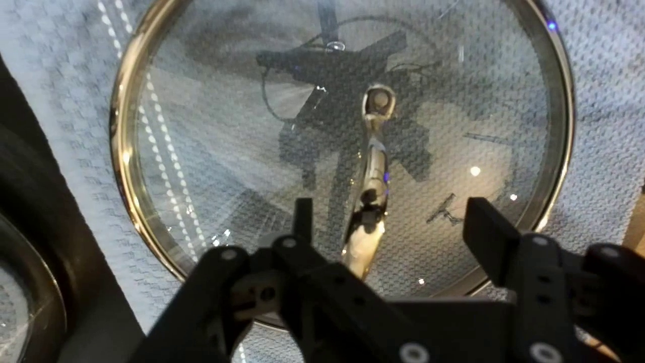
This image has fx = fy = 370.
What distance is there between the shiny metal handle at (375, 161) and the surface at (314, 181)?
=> Roughly 7.5 centimetres
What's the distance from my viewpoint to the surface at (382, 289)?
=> Roughly 25.3 centimetres
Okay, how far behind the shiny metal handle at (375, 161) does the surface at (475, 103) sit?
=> Roughly 5.0 centimetres
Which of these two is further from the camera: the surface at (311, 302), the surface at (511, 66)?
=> The surface at (511, 66)
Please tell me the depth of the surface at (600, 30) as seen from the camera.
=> Roughly 18.1 centimetres
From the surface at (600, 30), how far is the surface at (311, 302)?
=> Roughly 19.3 centimetres
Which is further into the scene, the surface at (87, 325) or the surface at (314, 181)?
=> The surface at (87, 325)
